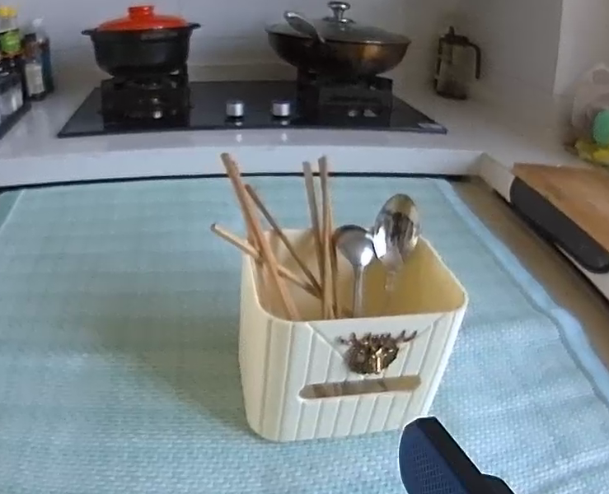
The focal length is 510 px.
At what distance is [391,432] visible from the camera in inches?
15.90

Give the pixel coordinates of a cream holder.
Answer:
(350, 369)

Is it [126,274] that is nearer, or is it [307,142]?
[126,274]

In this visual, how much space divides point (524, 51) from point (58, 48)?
3.760 ft

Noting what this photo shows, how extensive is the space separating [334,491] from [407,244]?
0.691 feet

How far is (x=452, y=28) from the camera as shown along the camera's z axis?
4.071 ft

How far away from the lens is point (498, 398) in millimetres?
449

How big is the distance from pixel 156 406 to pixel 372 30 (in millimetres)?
904

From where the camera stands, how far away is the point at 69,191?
29.20 inches

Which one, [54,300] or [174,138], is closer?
[54,300]

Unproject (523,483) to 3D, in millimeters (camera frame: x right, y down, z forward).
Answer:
(193, 187, 363)

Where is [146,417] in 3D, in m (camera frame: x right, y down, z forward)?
(-0.127, 0.142, 0.388)

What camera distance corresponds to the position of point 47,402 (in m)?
0.383

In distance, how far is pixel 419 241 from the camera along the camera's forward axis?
43.7 centimetres

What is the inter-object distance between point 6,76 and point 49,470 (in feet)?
3.040

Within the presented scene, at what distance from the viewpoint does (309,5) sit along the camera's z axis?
1.244 m

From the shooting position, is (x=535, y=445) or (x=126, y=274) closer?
(x=535, y=445)

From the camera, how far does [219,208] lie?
0.731 metres
